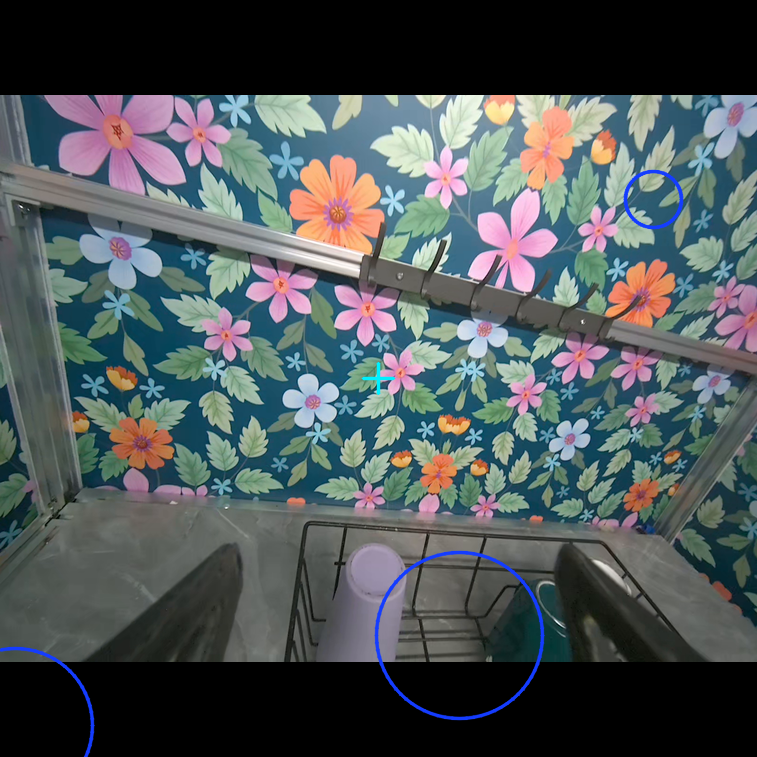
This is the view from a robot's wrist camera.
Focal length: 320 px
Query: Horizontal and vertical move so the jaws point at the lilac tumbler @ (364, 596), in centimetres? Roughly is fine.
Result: Left by 3 cm and down by 20 cm
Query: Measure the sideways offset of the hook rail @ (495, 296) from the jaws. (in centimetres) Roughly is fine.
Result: Right by 14 cm
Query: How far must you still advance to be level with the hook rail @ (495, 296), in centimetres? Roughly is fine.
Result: 39 cm
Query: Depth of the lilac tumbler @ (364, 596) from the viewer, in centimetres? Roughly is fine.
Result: 28 cm
